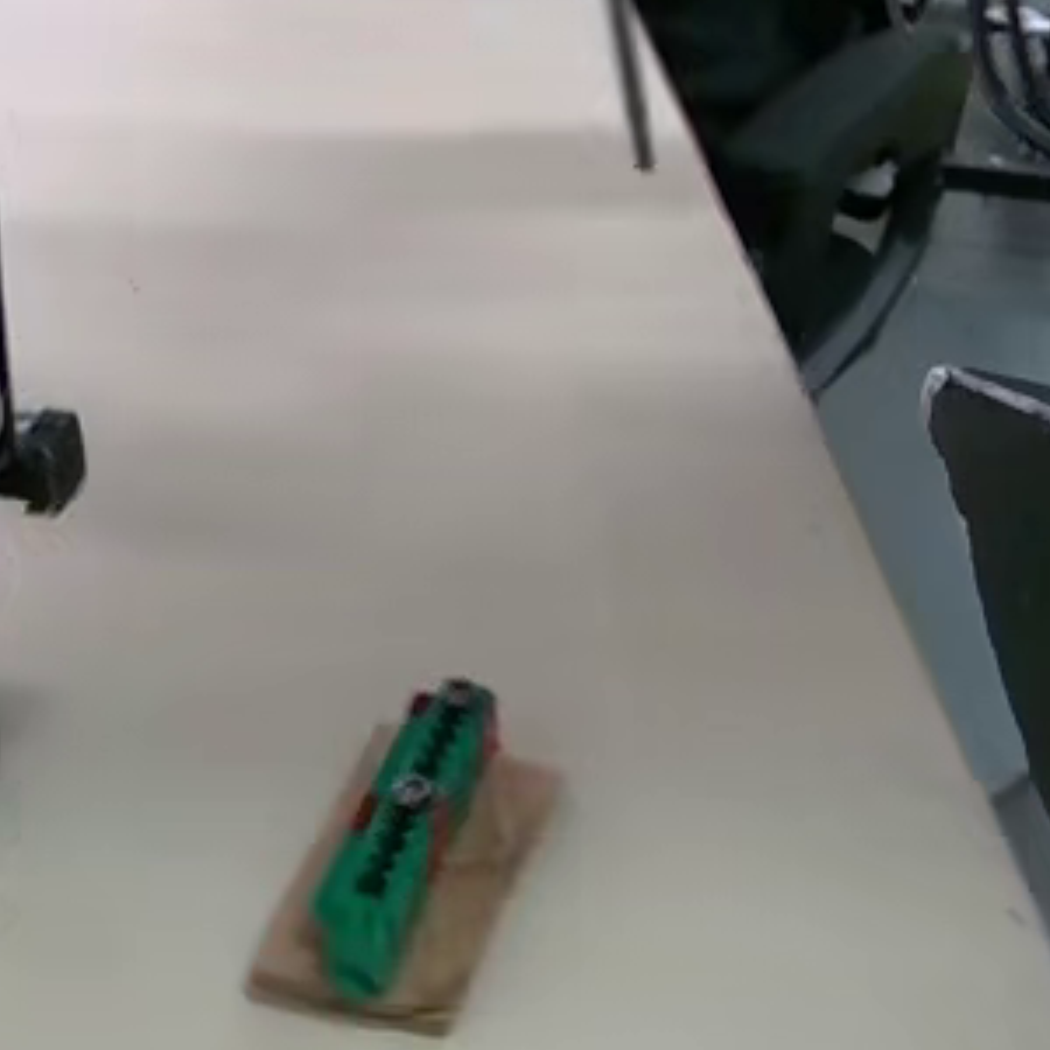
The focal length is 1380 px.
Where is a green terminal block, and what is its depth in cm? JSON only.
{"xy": [421, 789], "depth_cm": 19.1}
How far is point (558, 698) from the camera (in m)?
0.222
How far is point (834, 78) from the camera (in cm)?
89.9
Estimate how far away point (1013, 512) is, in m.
0.088
